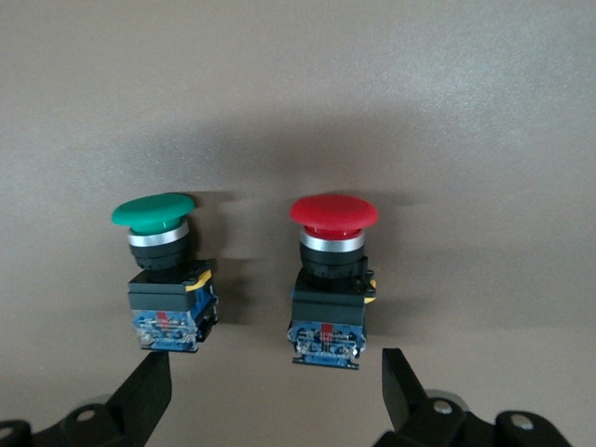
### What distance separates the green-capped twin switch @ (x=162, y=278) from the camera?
18.2 centimeters

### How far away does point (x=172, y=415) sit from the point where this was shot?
24.2 centimeters

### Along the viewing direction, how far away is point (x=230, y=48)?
16.9 centimeters

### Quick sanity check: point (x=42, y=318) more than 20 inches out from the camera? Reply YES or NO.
NO

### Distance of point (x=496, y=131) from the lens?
15.8 centimeters

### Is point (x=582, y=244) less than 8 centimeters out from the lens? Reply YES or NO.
NO

